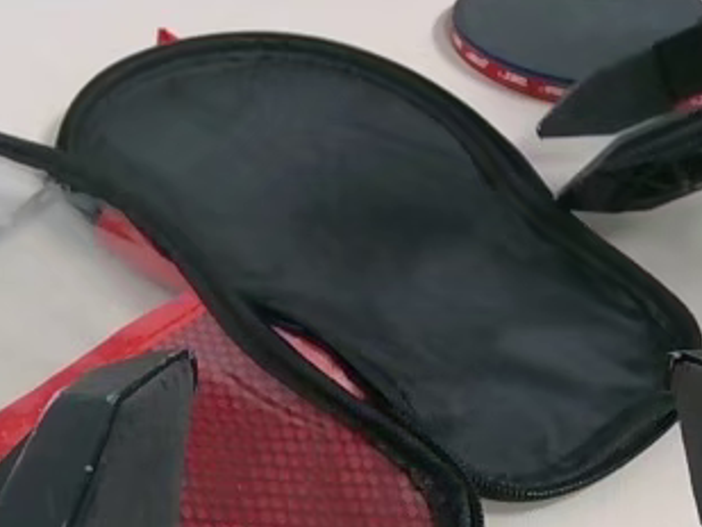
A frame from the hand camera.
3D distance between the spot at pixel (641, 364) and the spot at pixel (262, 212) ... 146 millimetres
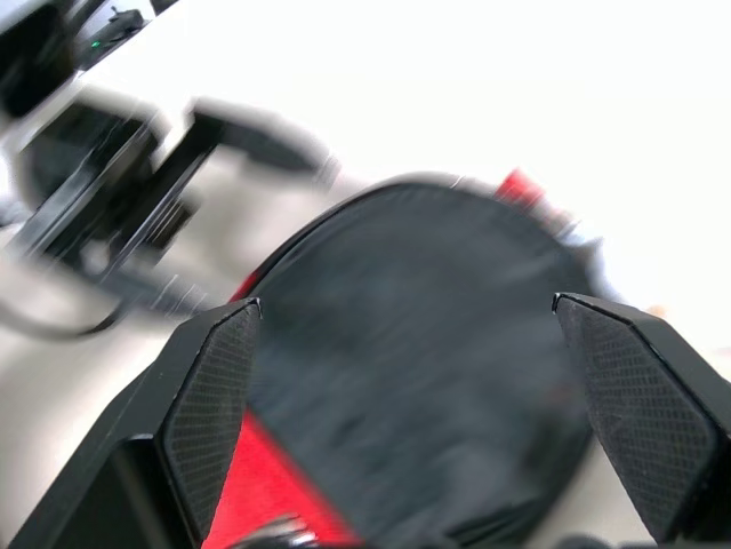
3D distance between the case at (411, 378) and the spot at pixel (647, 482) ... 120 millimetres
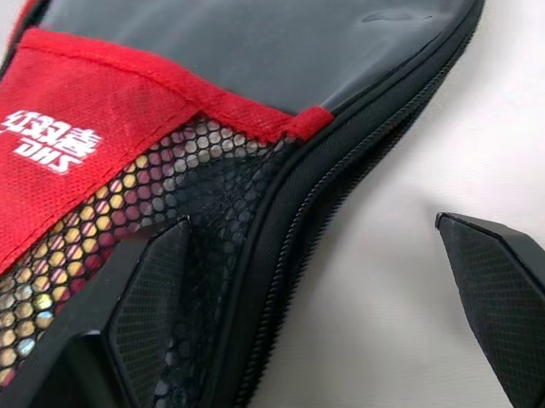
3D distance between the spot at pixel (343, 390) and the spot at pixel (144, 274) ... 65 millimetres
